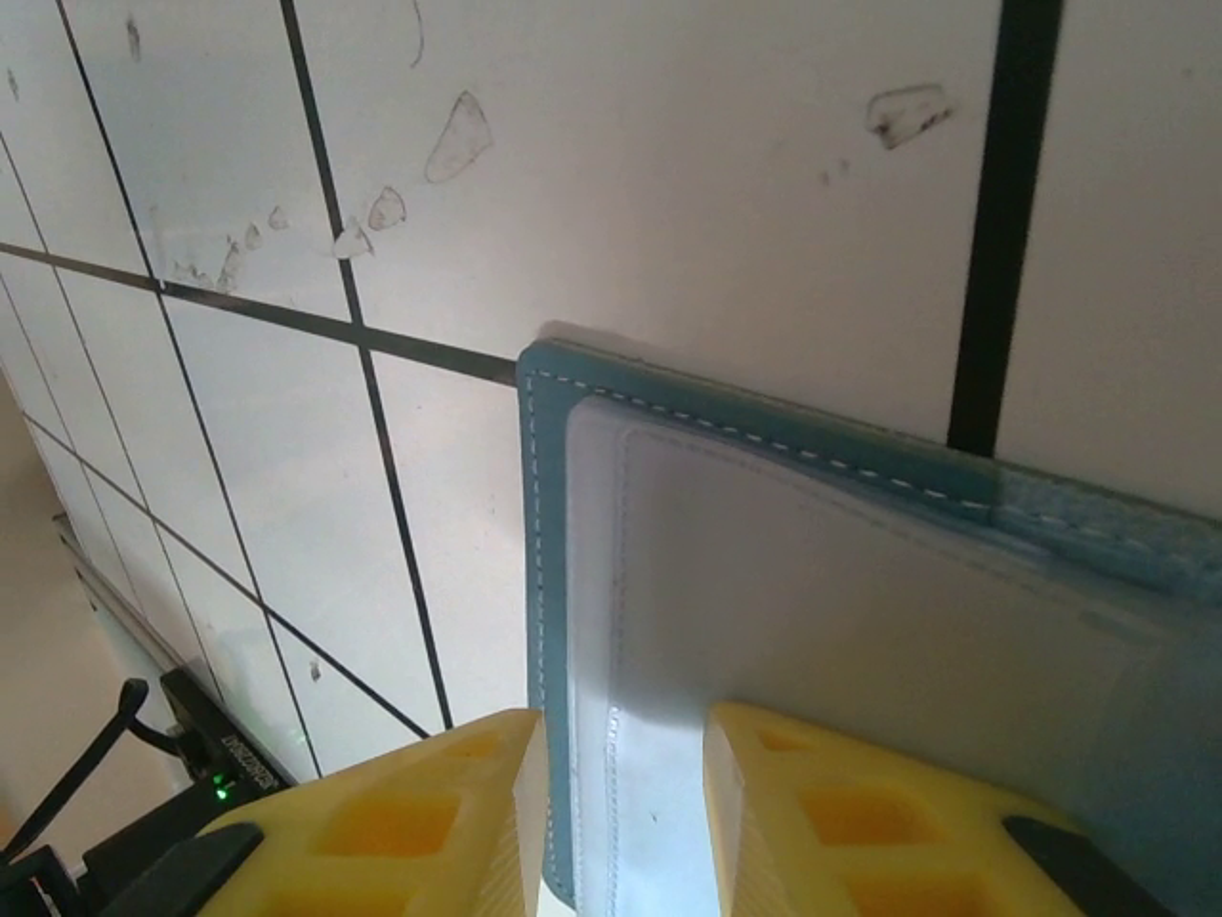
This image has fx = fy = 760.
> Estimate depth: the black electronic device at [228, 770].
326 mm
